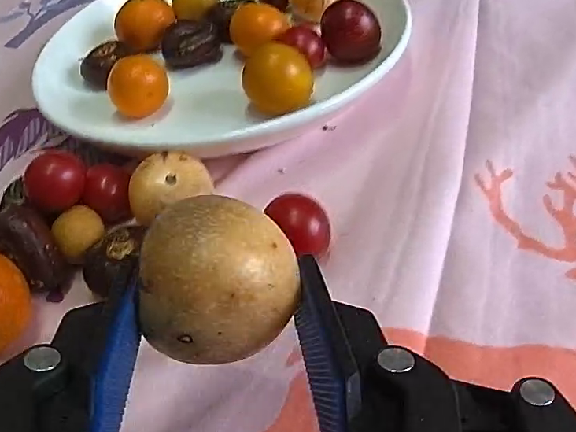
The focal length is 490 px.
Compute the depth of the white plate at (218, 103) in camera coordinates. Round it.
=> 11 in
Compute the depth of the brownish-yellow round fruit at (219, 271) in camera coordinates. Round it.
=> 4 in
Measured side to side, is the brownish-yellow round fruit at (219, 271) larger than 2.6 in? Answer yes or no.
=> no
what is distance between the brownish-yellow round fruit at (219, 271) and the white plate at (218, 103)
Round it.
=> 8 in
